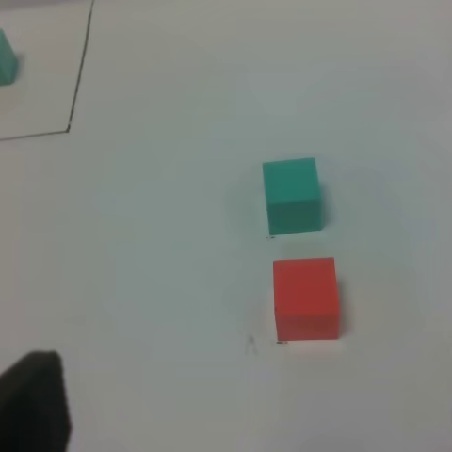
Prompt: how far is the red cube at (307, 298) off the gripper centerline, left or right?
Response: Maybe 0.040 m to the right.

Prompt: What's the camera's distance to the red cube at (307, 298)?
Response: Somewhere near 0.342 m.

